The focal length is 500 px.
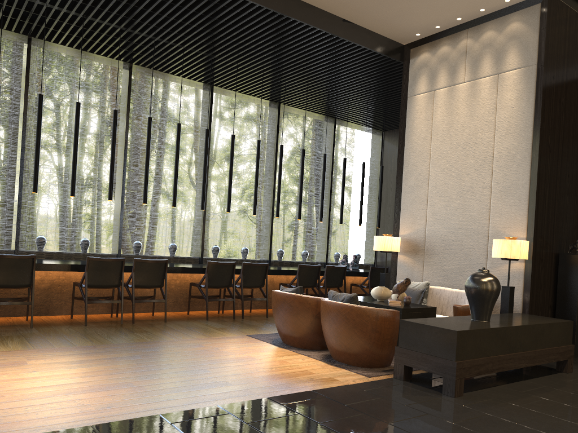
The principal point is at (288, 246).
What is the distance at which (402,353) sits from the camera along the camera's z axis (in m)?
4.27

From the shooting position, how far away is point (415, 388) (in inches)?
159

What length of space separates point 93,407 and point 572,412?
11.0 feet

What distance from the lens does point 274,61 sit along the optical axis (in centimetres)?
781

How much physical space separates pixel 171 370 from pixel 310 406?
1365mm

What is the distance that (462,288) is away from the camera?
645 centimetres

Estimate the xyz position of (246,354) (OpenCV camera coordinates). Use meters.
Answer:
(-0.42, 1.07, 4.93)

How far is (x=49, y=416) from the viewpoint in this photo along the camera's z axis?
2960 mm

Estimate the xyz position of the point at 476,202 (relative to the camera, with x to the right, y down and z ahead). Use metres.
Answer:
(2.38, -0.55, 6.33)

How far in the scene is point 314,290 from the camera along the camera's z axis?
831 cm

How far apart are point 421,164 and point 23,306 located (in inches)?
221

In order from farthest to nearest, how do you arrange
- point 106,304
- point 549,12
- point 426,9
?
1. point 106,304
2. point 426,9
3. point 549,12

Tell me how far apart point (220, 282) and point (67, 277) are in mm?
2036

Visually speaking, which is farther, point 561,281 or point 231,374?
point 561,281

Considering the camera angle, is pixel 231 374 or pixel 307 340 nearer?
pixel 231 374

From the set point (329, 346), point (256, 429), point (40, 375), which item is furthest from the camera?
point (329, 346)

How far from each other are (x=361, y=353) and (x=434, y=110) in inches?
155

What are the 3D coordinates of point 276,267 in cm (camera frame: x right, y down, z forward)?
(-22, 39, 901)

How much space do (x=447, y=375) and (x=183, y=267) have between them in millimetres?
4387

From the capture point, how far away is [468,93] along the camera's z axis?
651cm

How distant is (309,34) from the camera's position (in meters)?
6.77

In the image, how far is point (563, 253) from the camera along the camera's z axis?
5.94 meters

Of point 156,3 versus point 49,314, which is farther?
point 49,314
